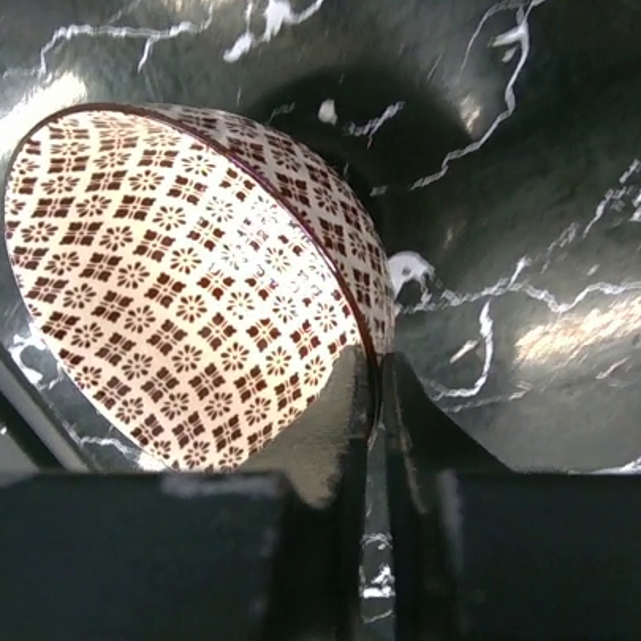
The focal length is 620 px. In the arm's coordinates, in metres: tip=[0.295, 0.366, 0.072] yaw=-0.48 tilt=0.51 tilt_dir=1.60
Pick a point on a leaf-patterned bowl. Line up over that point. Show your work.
Leaf-patterned bowl: pixel (200, 268)
Where the gripper would land: (428, 265)
Gap right in the image ≈ -0.072 m
Gap up in the image ≈ 0.000 m
Image right, in the arm's axes = (cos(yaw), sin(yaw)) = (cos(-0.48), sin(-0.48)) = (0.887, -0.462)
Image up, in the arm's axes = (-sin(yaw), cos(yaw)) = (0.462, 0.887)
Move = gap right × image right + gap up × image up = -0.072 × (0.887, -0.462) + 0.000 × (0.462, 0.887) = (-0.064, 0.033) m
Target = tip + move = (0.295, 0.366) + (-0.064, 0.033) = (0.231, 0.399) m
Distance to move = √((-0.064)² + 0.033²) = 0.072 m
Lined up before moving (within 0.02 m)? 0.072 ≥ 0.02, so no
